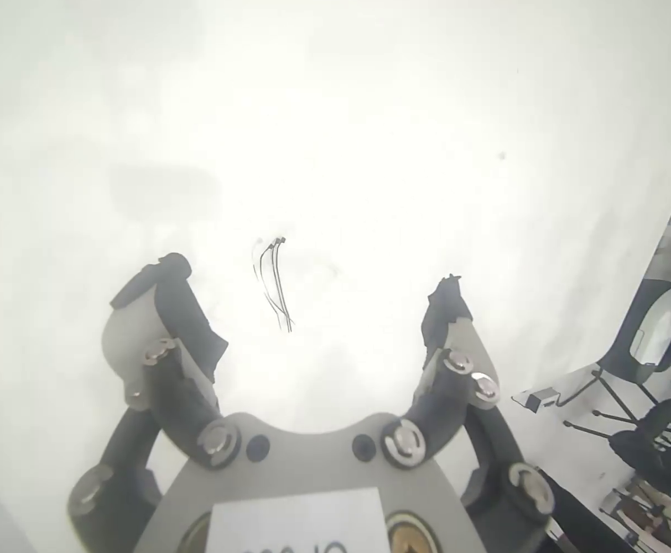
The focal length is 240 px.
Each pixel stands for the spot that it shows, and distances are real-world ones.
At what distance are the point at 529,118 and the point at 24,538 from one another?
2.215 ft

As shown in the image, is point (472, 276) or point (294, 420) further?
point (472, 276)

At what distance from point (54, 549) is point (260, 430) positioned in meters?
0.38

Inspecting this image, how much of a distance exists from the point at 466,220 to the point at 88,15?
1.201 ft

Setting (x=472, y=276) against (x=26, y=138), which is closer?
(x=26, y=138)

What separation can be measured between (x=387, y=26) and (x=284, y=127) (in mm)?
123

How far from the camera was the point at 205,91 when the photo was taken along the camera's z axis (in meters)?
0.17

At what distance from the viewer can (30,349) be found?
6.74 inches

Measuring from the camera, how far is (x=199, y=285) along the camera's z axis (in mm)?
208

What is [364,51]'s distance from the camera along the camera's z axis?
0.21 metres

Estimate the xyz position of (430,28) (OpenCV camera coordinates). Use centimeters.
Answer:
(8.3, -22.1, 22.3)

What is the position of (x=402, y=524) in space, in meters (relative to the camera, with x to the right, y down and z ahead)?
(0.013, 0.049, 0.051)

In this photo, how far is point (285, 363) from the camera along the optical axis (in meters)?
0.27

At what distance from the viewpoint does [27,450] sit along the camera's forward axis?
190mm

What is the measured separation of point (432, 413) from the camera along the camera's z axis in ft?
0.24

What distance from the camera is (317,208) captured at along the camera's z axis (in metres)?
0.23

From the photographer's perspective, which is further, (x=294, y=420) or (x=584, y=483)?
(x=584, y=483)

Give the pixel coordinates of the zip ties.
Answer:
[276, 284]
